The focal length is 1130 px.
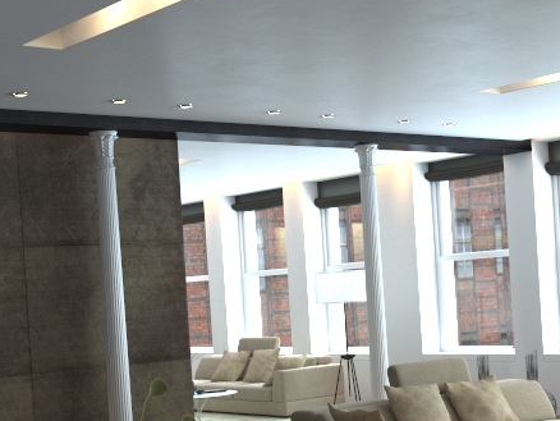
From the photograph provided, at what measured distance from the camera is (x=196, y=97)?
27.9 ft

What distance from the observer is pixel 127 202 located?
9.57 meters

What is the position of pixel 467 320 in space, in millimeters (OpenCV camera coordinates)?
(2249, 1321, 13563)

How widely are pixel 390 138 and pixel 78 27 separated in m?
5.06

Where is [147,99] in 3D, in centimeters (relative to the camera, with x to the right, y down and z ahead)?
(-97, -81, 843)

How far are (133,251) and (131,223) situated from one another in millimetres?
238

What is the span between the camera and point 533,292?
40.7ft

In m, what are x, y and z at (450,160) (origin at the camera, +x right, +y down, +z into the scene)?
(2.05, -0.59, 13.73)

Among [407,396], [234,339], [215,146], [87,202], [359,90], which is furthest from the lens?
[234,339]

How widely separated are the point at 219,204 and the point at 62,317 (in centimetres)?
784

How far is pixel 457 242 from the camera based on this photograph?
13.8 meters

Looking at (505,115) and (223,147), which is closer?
(505,115)

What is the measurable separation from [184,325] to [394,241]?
482 centimetres

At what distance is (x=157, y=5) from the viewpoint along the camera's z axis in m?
5.91

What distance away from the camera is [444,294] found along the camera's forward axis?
45.4 feet

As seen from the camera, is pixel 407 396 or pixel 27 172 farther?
pixel 27 172

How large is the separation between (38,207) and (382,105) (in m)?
2.90

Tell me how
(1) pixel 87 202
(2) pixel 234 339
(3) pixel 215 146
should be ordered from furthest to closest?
(2) pixel 234 339 > (3) pixel 215 146 > (1) pixel 87 202

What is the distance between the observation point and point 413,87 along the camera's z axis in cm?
865

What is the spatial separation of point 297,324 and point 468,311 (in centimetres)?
279

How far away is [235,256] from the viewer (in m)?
16.9

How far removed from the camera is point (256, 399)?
13780 millimetres

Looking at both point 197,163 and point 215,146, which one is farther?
point 197,163
